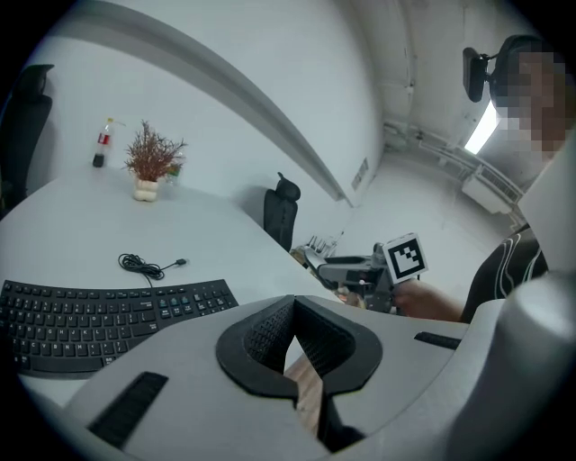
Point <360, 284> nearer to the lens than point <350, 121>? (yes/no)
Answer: yes
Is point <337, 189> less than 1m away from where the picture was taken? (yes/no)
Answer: no
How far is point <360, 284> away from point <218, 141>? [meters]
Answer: approx. 1.00m
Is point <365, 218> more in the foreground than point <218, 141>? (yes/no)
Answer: no
